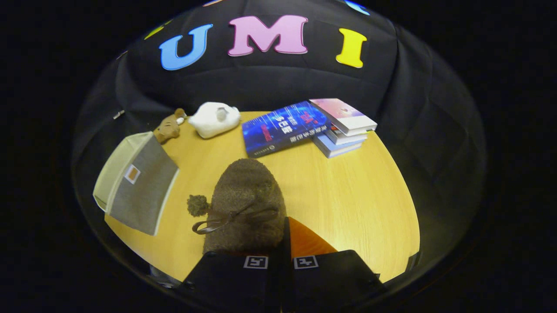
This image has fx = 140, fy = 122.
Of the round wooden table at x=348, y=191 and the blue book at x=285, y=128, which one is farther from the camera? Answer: blue book
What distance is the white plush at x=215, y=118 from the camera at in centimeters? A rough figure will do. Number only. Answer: 43
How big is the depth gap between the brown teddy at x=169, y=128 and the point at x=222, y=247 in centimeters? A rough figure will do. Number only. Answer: 39
